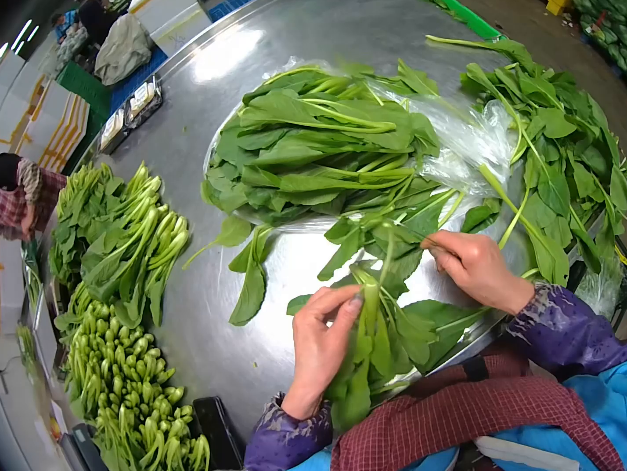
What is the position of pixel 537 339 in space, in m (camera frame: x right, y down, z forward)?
(0.239, 0.112, 0.202)

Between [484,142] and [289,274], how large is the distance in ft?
1.306

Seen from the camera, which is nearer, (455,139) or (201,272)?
(455,139)

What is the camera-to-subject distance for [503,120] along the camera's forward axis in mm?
359

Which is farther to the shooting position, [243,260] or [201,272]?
[201,272]

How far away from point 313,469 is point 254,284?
1.056ft

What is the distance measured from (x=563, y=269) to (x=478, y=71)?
1.302 feet

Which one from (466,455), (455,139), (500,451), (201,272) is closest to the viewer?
(500,451)

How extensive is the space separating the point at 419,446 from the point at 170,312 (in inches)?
21.23

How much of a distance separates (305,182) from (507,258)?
13.69 inches

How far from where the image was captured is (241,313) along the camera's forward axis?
18.26 inches

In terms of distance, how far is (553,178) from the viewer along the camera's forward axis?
0.335 m

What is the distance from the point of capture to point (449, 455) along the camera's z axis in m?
0.130

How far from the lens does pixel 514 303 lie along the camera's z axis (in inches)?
8.92

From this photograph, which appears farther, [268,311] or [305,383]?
[268,311]

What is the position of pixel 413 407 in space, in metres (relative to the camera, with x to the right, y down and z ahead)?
(0.090, 0.165, 0.209)

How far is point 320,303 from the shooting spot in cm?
27.0

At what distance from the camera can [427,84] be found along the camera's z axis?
458 mm

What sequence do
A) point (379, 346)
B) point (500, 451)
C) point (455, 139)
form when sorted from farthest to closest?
point (455, 139), point (379, 346), point (500, 451)

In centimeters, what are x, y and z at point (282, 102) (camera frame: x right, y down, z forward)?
(-4.6, -17.9, 33.5)

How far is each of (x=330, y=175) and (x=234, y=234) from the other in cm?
22.7

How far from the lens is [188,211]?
553 millimetres

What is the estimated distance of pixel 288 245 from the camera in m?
0.479
